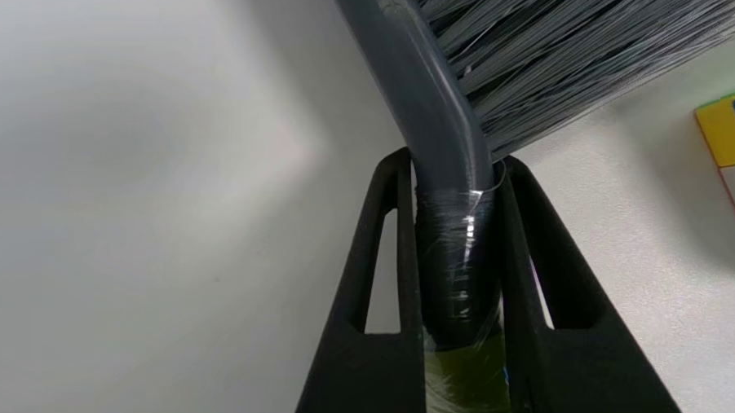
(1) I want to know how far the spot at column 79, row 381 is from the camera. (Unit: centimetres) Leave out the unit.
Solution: 15.5
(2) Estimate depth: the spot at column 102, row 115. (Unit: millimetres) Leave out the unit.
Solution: 160
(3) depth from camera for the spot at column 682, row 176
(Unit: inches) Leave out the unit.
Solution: 5.8
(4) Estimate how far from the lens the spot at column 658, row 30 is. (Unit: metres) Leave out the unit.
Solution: 0.112
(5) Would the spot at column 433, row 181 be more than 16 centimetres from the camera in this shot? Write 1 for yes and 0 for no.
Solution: 0
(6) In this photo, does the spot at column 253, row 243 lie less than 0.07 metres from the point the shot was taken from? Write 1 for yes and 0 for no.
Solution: 0
